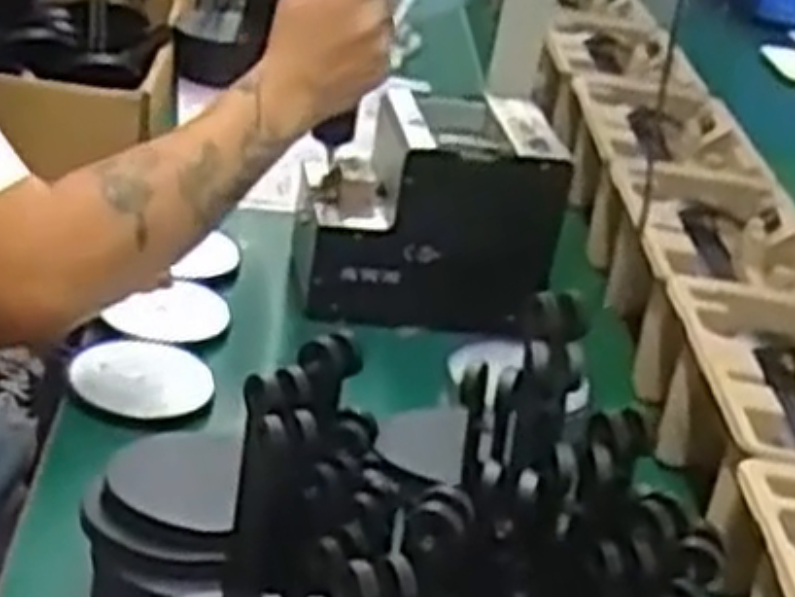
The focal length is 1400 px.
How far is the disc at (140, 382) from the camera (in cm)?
95.0
